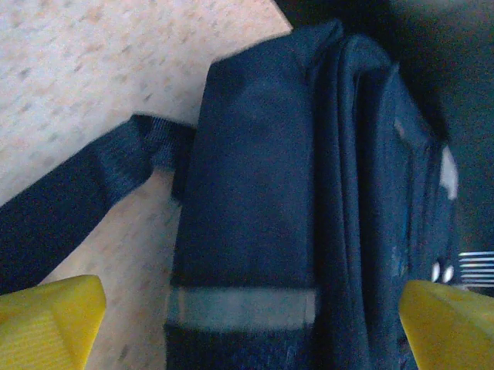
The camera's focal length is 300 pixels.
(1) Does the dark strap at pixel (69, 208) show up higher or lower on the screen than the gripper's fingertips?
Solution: Higher
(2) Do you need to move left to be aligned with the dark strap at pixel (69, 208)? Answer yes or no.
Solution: Yes
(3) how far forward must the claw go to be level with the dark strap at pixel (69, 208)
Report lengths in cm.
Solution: 2.6
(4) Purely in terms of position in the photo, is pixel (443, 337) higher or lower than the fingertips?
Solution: Lower
